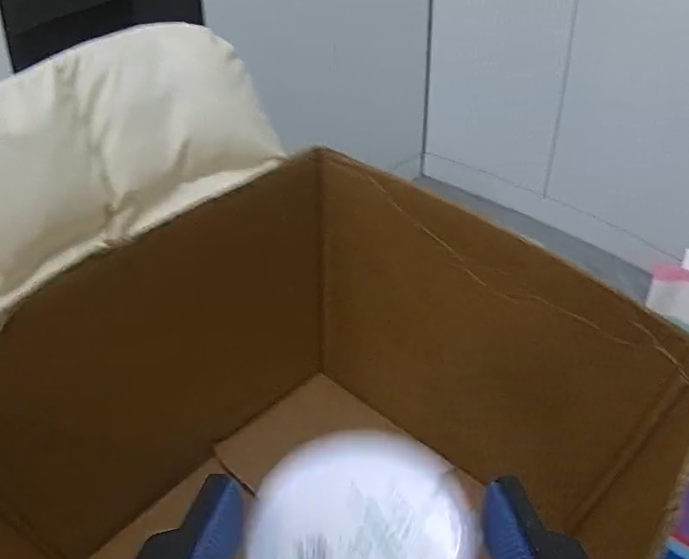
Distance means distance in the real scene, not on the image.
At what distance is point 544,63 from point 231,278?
1.225m

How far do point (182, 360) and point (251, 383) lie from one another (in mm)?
82

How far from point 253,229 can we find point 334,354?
0.161 m

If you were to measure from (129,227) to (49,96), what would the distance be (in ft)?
0.493

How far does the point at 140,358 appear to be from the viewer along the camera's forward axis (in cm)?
29.8

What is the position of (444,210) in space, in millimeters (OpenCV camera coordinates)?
(57, -40, 297)

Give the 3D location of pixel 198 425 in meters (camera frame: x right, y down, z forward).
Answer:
(-0.109, 0.106, 0.367)

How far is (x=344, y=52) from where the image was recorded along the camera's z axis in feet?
3.991

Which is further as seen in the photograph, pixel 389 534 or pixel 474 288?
pixel 474 288

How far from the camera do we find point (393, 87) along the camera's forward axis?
1.415 meters

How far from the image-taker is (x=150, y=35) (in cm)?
45.0

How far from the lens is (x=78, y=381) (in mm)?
265

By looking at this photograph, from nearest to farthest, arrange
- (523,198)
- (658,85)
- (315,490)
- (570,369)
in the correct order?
1. (315,490)
2. (570,369)
3. (658,85)
4. (523,198)

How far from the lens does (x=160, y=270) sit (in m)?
0.286

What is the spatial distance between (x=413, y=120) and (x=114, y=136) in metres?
1.251

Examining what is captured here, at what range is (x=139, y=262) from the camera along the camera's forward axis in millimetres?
272

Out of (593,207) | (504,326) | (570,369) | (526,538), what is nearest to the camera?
(526,538)

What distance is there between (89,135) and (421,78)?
1.251 meters

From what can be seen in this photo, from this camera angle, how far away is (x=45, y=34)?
68.2cm

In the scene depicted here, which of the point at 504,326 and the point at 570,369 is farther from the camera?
the point at 504,326

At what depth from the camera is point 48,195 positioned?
0.395 meters

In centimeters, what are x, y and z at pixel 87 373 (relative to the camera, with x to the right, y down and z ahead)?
(-14.6, 4.9, 26.8)

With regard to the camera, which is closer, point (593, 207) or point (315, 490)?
point (315, 490)
